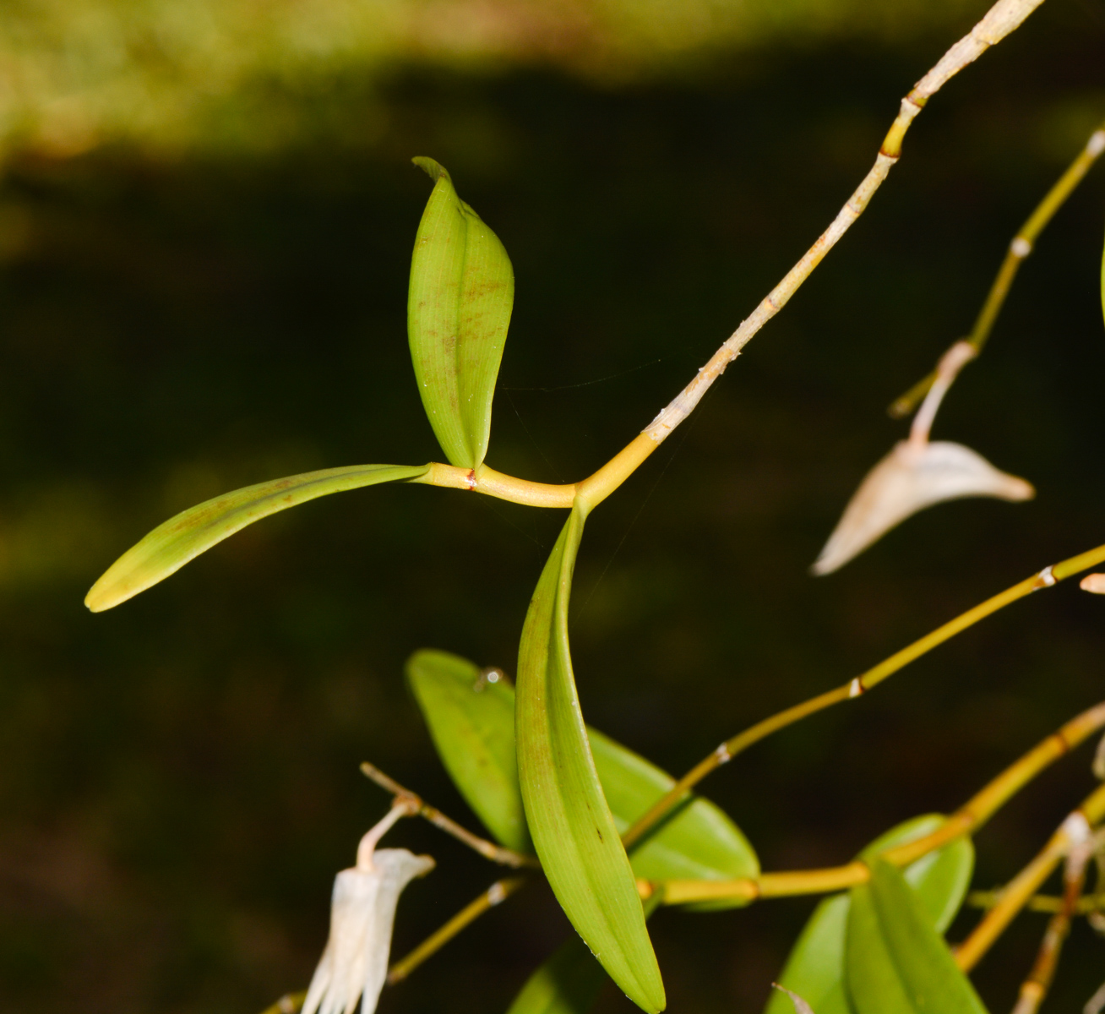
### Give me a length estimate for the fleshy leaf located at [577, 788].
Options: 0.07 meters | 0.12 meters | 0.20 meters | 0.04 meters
0.07 meters

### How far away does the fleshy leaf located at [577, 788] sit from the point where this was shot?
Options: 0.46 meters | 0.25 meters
0.25 meters

